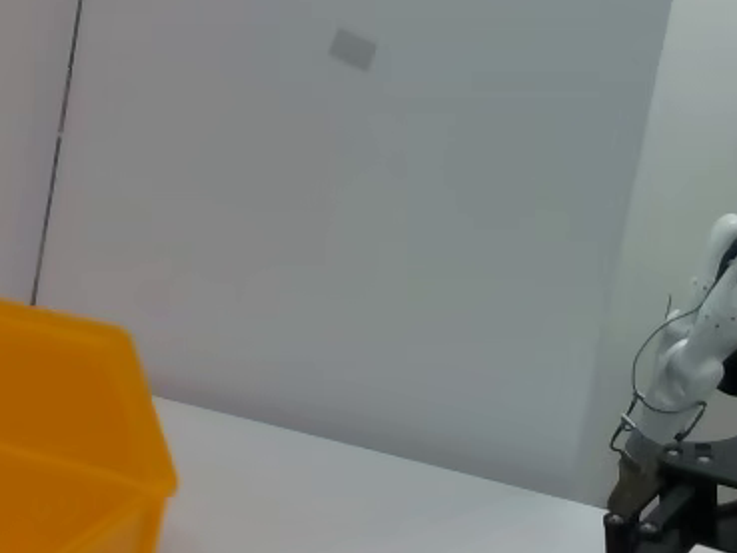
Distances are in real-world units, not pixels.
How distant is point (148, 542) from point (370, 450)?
319 mm

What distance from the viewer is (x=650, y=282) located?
8.004 ft

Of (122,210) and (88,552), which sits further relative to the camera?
(122,210)

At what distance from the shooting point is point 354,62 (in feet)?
2.690

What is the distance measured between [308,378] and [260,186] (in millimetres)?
139

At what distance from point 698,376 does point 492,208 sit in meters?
1.143

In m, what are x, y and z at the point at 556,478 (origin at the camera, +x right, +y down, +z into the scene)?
(0.129, 0.138, 0.842)

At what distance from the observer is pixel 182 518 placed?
65.7 centimetres

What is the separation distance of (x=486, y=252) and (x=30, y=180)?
316mm

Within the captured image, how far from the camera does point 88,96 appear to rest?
849 mm

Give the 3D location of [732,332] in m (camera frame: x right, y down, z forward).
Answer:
(0.545, 0.084, 1.826)

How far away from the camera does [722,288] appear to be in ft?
5.974

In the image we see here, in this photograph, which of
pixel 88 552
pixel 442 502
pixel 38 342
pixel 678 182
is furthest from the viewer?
pixel 678 182

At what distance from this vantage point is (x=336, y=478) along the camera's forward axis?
75.7 centimetres

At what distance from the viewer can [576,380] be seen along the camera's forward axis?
2.727 ft

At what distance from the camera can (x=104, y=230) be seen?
0.863 metres

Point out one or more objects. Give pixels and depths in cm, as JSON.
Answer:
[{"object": "bin", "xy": [8, 468], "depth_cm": 52.8}]

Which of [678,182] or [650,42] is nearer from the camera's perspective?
[650,42]
